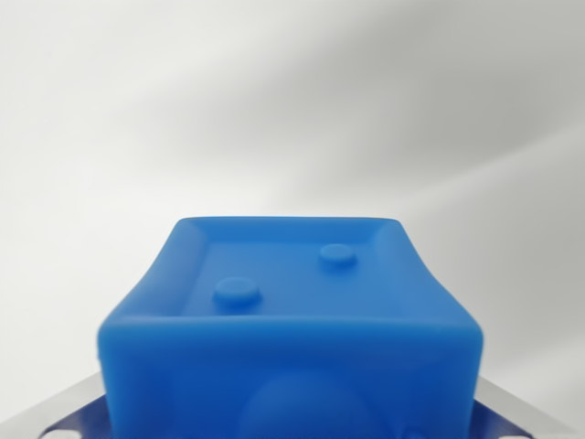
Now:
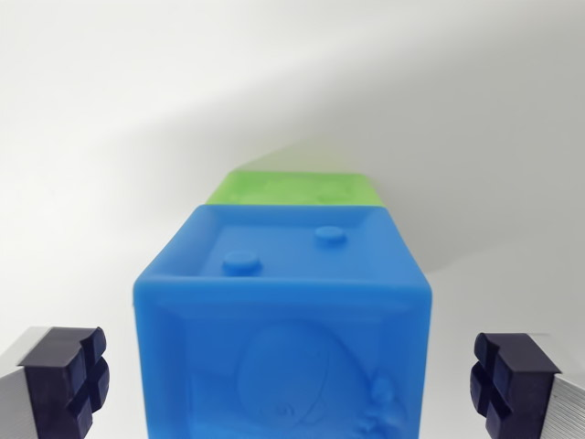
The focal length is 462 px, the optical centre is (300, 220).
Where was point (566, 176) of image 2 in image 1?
out of view
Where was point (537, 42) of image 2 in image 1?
out of view
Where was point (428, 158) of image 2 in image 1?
out of view
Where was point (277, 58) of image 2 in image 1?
out of view
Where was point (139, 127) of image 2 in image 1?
out of view
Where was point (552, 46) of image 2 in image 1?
out of view
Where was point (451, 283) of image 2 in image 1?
out of view
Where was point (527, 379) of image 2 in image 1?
out of view
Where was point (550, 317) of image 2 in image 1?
out of view
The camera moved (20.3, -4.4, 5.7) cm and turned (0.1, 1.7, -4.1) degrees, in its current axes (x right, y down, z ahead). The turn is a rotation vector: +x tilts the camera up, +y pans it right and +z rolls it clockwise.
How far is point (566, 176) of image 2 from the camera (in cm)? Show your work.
Match in image 1: out of view, so can't triangulate
Estimated depth ≈ 17.8 cm
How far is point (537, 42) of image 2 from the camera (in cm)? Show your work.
Match in image 1: out of view, so can't triangulate
Estimated depth ≈ 16.4 cm
